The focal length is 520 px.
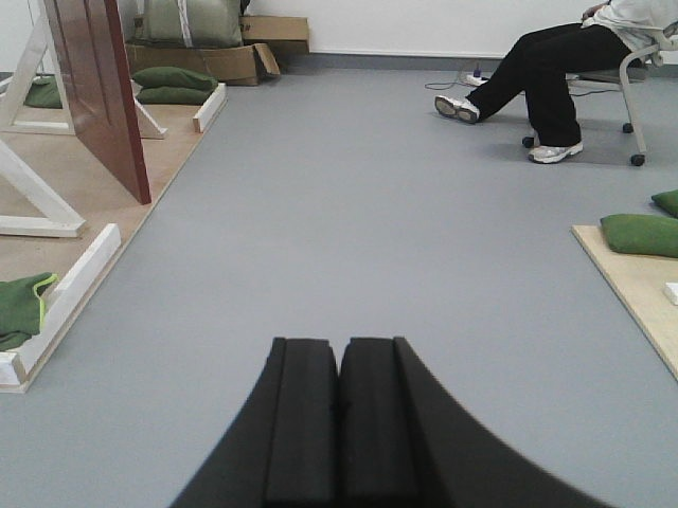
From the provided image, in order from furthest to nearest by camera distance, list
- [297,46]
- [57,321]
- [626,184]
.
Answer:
[297,46] > [626,184] > [57,321]

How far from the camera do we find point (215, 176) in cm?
232.6

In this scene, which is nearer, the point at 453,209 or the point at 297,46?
the point at 453,209

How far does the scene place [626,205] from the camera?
7.128ft

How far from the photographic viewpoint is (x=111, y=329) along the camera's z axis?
57.28 inches

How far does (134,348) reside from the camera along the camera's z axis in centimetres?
139.3

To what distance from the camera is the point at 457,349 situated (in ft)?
4.651

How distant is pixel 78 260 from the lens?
1558mm

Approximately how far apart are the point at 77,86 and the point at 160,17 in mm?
1253

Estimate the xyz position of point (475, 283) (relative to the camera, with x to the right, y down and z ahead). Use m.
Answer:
(0.440, 0.150, 1.684)

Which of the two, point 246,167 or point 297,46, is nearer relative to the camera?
point 246,167

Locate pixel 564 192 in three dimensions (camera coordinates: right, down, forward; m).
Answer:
(0.970, -0.191, 2.263)

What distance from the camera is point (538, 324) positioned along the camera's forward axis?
1.520 m

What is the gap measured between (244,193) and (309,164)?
397 mm

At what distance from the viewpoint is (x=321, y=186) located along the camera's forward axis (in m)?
2.256

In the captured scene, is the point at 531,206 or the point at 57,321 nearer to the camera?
the point at 57,321

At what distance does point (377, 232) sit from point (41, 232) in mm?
1164

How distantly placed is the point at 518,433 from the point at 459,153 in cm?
166.2

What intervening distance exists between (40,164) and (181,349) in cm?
144.0

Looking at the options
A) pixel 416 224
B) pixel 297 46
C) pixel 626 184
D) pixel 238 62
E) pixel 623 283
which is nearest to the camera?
pixel 623 283

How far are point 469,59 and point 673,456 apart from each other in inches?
131.23

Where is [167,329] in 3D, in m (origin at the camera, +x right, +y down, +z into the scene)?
(-0.470, 0.259, 1.460)

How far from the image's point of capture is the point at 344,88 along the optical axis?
11.662ft
